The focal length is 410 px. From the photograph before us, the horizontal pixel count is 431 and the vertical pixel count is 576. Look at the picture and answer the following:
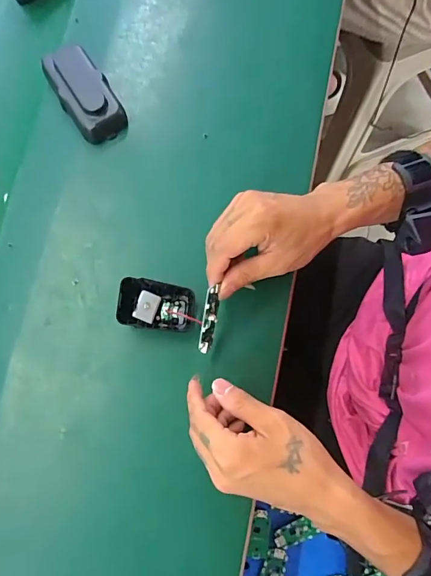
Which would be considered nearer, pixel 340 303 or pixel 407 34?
pixel 340 303

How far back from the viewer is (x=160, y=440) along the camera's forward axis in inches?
14.90

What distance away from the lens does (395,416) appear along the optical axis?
1.532 ft

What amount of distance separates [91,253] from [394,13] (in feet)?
2.153

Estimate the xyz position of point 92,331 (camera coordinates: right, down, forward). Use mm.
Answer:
(-117, 43, 390)

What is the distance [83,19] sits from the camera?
47.9 cm

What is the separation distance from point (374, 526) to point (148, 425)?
0.670ft

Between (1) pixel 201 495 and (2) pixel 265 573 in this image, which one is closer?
(1) pixel 201 495

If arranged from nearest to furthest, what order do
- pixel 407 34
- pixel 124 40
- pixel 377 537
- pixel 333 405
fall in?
1. pixel 377 537
2. pixel 124 40
3. pixel 333 405
4. pixel 407 34

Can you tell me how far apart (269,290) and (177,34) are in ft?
1.020

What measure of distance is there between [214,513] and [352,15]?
820 millimetres

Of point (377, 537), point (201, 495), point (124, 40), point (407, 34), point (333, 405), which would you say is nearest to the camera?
point (377, 537)

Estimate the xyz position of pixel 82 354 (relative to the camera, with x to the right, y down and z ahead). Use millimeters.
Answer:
(-125, 64, 385)

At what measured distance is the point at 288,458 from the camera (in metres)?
0.296

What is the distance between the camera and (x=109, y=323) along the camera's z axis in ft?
1.289

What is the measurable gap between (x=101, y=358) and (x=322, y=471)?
8.55 inches

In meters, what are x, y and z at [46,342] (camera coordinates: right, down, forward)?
(-0.160, 0.052, 0.386)

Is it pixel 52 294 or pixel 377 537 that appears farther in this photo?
pixel 52 294

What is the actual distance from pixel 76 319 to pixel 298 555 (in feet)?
1.460

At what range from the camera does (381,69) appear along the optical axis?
833 millimetres

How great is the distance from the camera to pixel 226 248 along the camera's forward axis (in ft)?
1.097

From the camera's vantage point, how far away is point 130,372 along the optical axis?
0.388 metres

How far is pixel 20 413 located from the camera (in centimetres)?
37.1
